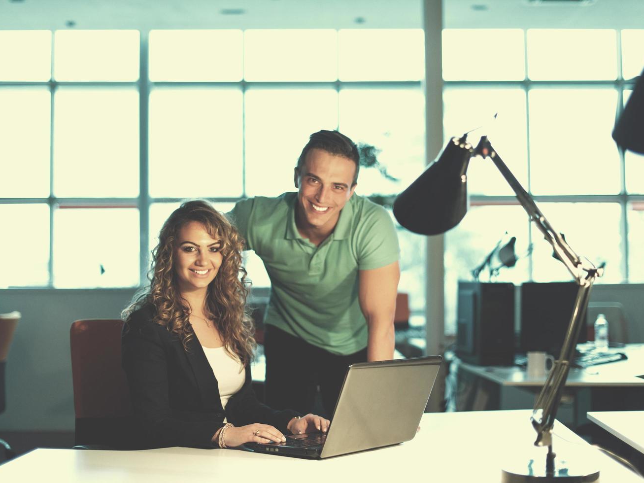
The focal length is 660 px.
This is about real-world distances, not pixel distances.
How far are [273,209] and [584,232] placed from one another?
15.2ft

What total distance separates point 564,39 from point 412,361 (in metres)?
5.83

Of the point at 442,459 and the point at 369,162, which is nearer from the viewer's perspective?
the point at 442,459

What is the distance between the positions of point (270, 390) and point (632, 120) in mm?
1661

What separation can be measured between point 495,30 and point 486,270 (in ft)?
7.90

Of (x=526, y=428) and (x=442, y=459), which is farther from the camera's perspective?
(x=526, y=428)

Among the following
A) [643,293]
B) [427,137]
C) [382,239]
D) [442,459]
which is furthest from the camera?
[643,293]

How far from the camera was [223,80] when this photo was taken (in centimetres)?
620

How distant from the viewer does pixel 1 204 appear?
19.7 feet

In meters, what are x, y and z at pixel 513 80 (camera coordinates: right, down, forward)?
(1.83, -1.54, 6.27)

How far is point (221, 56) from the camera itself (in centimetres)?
622

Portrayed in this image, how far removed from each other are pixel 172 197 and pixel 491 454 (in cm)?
505

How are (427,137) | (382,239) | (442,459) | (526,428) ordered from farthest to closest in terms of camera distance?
1. (427,137)
2. (382,239)
3. (526,428)
4. (442,459)

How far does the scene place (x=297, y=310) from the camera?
2261mm

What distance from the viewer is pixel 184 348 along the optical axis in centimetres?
173

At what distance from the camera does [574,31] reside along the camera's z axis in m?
6.35

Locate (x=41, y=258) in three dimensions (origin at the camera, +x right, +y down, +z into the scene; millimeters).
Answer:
(-2573, 152, 6000)

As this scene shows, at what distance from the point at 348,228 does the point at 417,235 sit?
13.3ft

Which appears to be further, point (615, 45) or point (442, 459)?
point (615, 45)

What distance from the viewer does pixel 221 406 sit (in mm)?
1777

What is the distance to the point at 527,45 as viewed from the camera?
20.7 feet

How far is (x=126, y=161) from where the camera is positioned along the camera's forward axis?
19.9ft

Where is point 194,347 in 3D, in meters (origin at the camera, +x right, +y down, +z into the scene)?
(-0.34, 0.28, 1.75)
